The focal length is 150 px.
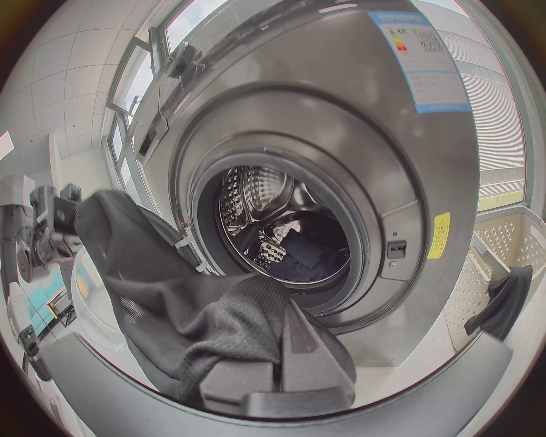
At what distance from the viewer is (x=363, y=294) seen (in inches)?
7.16

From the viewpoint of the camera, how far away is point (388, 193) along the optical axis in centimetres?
12.0

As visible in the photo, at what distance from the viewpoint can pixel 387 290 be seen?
16.0 cm

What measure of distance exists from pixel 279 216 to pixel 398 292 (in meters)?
0.434

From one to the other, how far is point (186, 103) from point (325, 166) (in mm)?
210

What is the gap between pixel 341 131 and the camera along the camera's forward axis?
0.116 m

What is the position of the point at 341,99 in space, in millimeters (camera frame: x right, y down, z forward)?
(59, -102, 98)

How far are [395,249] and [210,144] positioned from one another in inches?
10.83

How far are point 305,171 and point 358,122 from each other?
0.067 m

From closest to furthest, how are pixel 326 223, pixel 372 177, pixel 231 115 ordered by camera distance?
pixel 372 177 → pixel 231 115 → pixel 326 223

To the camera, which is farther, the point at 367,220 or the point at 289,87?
the point at 367,220

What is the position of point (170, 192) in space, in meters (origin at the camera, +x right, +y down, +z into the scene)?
(-0.222, -0.055, 0.277)

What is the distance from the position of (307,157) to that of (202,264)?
1.106ft

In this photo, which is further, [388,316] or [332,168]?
[388,316]

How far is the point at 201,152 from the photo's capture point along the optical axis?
0.202 m

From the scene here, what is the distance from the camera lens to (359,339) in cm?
22.7

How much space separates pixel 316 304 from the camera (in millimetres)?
252

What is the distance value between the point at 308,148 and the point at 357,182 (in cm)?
5.9

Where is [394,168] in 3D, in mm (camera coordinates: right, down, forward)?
(109, -45, 106)

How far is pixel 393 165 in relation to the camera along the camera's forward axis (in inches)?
4.16

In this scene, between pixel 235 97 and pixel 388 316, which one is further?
pixel 388 316

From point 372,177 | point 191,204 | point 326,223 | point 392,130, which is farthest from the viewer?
point 326,223

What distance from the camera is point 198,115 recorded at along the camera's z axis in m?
0.165
